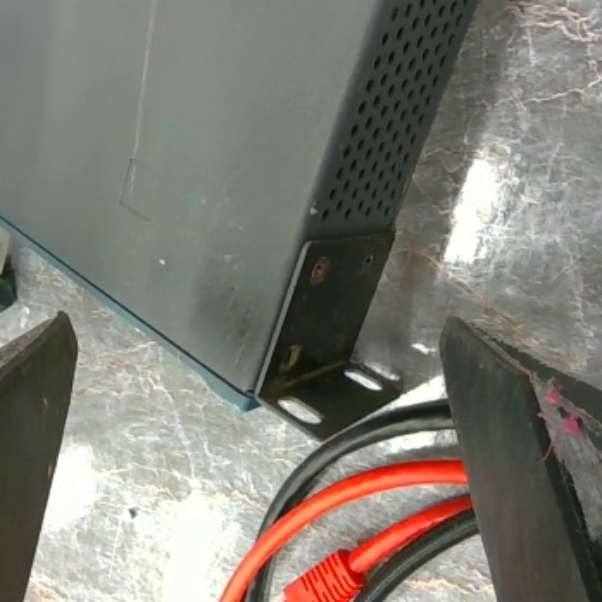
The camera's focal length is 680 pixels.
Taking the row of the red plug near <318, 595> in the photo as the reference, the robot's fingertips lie above it.
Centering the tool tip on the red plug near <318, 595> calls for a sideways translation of 1.6cm to the right.
